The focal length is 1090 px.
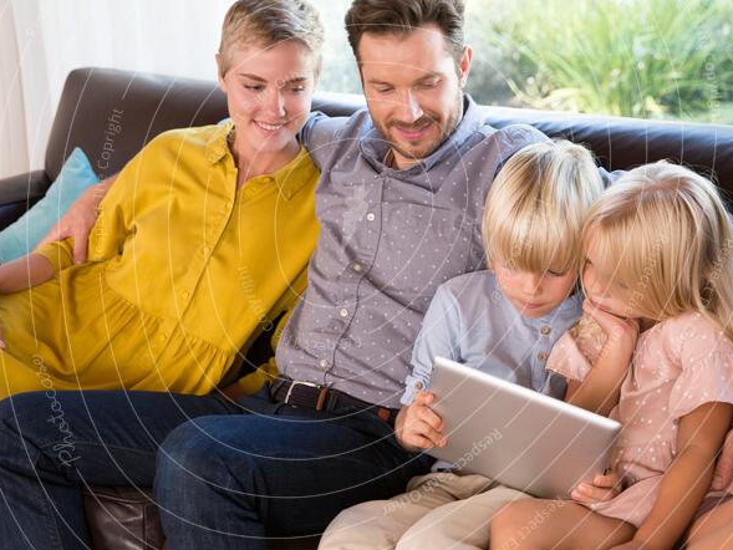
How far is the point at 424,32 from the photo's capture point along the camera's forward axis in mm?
1511

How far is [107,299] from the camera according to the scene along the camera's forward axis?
183 centimetres

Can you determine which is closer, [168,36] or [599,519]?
[599,519]

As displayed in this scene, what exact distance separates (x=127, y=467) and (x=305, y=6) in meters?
0.75

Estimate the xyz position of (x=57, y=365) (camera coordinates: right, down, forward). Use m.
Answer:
(-0.50, 0.15, 1.78)

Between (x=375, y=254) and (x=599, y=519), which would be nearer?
(x=599, y=519)

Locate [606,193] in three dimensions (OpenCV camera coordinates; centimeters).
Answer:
(30, -10, 136)

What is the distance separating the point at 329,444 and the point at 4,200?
115 centimetres

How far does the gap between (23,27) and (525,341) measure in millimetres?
2020

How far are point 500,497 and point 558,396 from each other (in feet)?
0.54

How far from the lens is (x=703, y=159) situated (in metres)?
1.60

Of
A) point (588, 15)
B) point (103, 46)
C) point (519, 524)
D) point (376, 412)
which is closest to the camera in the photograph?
point (519, 524)

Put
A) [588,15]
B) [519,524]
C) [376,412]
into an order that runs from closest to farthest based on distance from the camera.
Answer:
1. [519,524]
2. [376,412]
3. [588,15]

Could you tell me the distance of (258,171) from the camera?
1.76 meters

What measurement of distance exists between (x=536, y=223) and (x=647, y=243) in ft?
0.46

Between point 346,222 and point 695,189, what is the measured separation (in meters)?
0.54

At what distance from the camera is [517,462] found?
136cm

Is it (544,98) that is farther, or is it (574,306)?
(544,98)

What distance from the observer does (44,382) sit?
1.74 m

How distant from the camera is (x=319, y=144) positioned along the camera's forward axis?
5.77ft

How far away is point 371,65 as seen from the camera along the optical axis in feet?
5.07

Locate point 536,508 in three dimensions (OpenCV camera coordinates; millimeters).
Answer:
(201, 275, 1297)

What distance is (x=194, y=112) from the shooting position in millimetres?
2203
